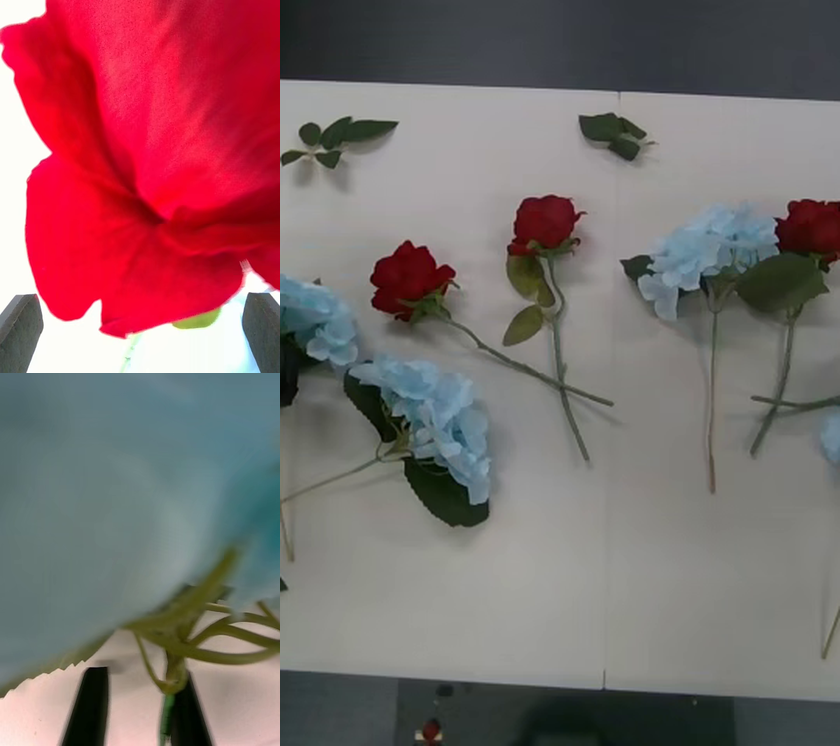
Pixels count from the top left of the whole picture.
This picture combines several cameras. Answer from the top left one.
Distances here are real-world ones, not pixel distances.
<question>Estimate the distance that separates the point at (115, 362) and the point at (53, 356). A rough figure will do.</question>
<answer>4 centimeters</answer>
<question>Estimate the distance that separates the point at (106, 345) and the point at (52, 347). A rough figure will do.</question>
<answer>4 centimeters</answer>
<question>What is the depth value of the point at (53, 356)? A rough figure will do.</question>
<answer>15 centimeters</answer>
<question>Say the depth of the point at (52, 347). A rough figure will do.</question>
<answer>15 centimeters</answer>
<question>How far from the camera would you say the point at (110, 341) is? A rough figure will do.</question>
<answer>14 centimeters</answer>
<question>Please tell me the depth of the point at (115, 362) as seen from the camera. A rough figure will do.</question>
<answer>15 centimeters</answer>
